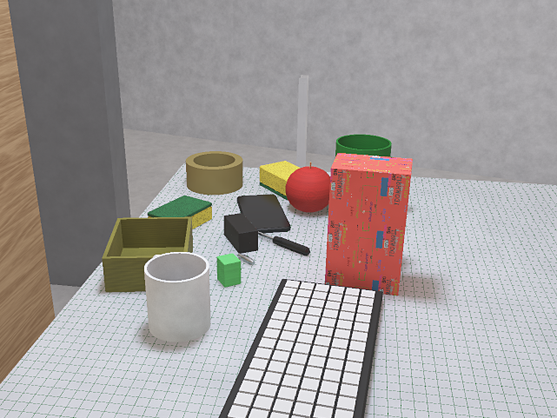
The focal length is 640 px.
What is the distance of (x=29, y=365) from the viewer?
670mm

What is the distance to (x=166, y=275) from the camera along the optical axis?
2.478ft

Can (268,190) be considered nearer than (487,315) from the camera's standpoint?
No

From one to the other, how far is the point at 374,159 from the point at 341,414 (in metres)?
0.34

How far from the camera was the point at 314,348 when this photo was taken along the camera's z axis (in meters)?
0.68

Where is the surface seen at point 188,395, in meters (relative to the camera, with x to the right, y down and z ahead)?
(-0.089, 0.186, 0.631)

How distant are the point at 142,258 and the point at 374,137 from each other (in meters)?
0.49

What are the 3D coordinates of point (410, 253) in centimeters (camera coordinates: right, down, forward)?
(19.1, 6.4, 93.1)

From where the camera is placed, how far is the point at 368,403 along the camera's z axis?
0.63 m

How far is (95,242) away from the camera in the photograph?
2.22 m

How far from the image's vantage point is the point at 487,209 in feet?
3.58

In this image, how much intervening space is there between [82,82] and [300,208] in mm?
1229

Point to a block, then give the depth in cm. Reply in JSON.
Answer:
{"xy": [228, 270], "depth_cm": 82.3}

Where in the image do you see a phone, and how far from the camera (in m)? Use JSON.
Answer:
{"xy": [264, 213], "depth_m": 1.037}

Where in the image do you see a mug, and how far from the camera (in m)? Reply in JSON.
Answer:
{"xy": [177, 300], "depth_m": 0.694}

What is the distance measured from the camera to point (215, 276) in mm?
856

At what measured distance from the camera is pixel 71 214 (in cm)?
219.3

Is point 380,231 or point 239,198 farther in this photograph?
point 239,198

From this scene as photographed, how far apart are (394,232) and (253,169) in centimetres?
52.2
